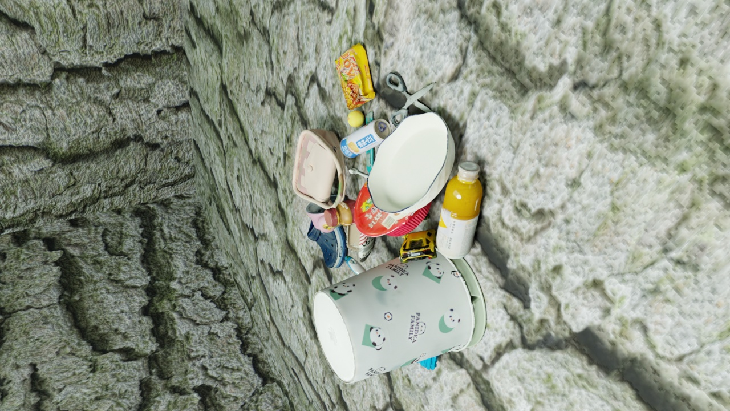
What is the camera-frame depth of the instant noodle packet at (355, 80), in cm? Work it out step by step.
Edge pixels: (348, 49), (363, 104)
True size across the line of sight ≈ 13.1 cm
Apparent size = √((363 - 348)² + (104 - 49)²) = 57 px
Focal length ≈ 520 px
Depth = focal length · true size / apparent size = 520 · 13.1 / 57 = 119.5 cm
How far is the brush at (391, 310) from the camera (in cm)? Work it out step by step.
Edge pixels: (391, 260), (391, 371)
True size across the line of sight ≈ 25.9 cm
Apparent size = 371 - 260 = 111 px
Depth = focal length · true size / apparent size = 520 · 25.9 / 111 = 121.3 cm
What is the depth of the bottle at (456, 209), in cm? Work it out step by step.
Edge pixels: (470, 161), (450, 259)
True size across the line of sight ≈ 18.0 cm
Apparent size = √((470 - 450)² + (259 - 161)²) = 100 px
Depth = focal length · true size / apparent size = 520 · 18.0 / 100 = 93.6 cm
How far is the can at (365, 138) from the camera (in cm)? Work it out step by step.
Edge pixels: (342, 152), (390, 125)
True size across the line of sight ≈ 12.5 cm
Apparent size = √((390 - 342)² + (152 - 125)²) = 55 px
Depth = focal length · true size / apparent size = 520 · 12.5 / 55 = 118.2 cm
